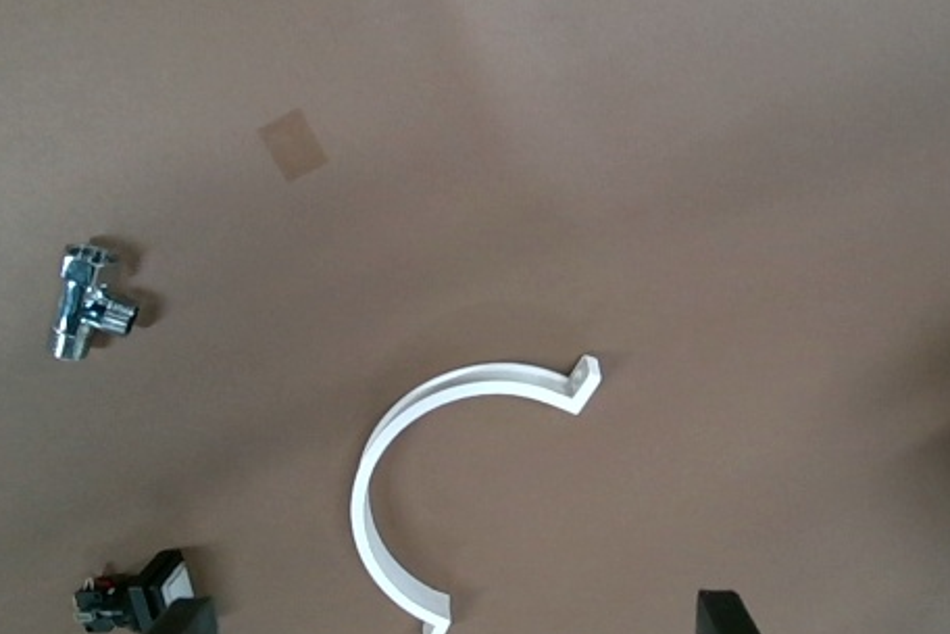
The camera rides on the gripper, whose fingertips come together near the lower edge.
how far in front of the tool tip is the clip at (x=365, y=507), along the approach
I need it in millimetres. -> Estimated 285 millimetres.
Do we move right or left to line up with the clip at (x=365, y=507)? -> Pretty sure it's left.
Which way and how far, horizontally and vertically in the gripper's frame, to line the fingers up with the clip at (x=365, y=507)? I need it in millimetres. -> It's 73 millimetres to the left and 79 millimetres down.
